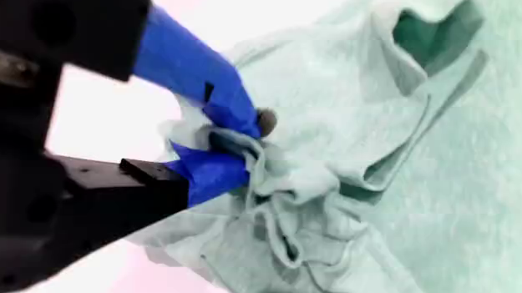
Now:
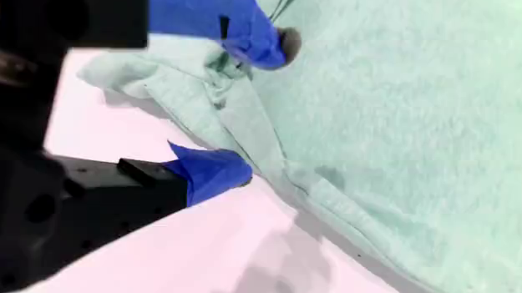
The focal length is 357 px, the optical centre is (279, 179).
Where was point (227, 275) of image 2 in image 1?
out of view
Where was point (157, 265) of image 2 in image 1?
out of view
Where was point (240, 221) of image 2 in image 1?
out of view
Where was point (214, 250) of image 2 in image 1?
out of view
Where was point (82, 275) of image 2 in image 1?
out of view
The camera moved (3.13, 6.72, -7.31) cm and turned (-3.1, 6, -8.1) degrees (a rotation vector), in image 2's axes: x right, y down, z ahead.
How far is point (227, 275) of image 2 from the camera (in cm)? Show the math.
In image 1: out of view, so can't triangulate
Depth by eye ~ 17.2 cm
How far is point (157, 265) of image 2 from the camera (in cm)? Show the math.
In image 1: out of view, so can't triangulate
Depth by eye ~ 19.7 cm
